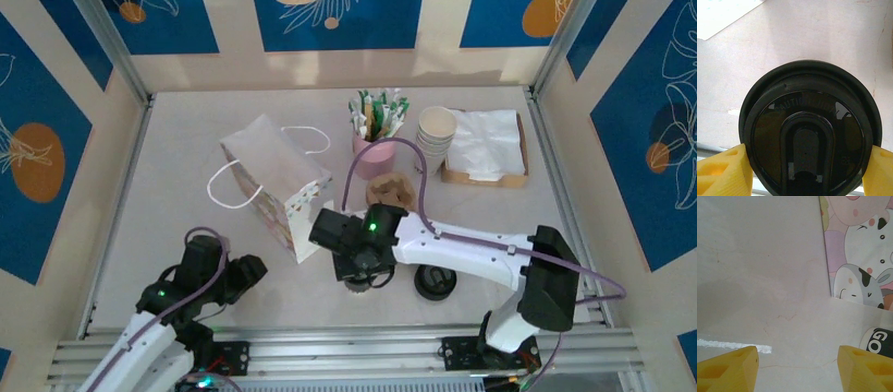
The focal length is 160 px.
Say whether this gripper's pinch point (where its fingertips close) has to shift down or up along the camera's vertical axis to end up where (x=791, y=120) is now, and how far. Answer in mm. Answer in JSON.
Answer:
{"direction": "up", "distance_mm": 22}

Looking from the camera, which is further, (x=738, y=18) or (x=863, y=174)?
(x=738, y=18)

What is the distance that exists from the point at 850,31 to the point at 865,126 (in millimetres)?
141

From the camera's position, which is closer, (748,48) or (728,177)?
(728,177)

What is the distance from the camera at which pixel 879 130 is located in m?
0.089

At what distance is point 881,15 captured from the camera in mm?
173

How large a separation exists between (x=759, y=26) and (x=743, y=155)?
0.516 feet

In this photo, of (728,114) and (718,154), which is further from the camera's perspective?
(728,114)

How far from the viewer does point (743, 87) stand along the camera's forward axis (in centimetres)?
21.1

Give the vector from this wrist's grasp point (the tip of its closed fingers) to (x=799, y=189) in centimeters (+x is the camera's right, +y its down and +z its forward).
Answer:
(-0.6, 1.6, -0.7)

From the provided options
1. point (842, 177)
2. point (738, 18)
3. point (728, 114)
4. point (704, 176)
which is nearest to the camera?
point (704, 176)

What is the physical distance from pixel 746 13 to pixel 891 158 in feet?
0.658

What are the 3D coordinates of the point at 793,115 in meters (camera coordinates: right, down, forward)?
(-0.001, 0.009, 0.081)

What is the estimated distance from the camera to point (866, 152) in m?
0.081

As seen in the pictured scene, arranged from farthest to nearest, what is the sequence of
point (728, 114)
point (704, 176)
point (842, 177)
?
1. point (728, 114)
2. point (842, 177)
3. point (704, 176)

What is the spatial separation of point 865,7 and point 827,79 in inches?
5.64

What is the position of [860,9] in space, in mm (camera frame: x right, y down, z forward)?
(74, -100, 175)

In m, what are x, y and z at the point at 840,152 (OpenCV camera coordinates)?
(0.024, 0.028, 0.082)

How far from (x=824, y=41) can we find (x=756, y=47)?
0.082 meters

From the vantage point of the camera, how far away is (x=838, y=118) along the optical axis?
0.079 meters

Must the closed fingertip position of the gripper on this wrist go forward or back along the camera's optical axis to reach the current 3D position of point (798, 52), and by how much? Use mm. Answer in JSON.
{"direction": "forward", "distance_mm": 100}

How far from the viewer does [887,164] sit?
0.223ft

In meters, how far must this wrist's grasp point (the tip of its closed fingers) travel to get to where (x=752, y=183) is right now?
0.038

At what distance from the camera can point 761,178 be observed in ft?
0.295

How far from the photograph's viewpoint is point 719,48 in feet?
0.663

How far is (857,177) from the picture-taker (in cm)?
8.3

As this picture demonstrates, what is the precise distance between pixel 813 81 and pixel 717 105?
18.2 centimetres
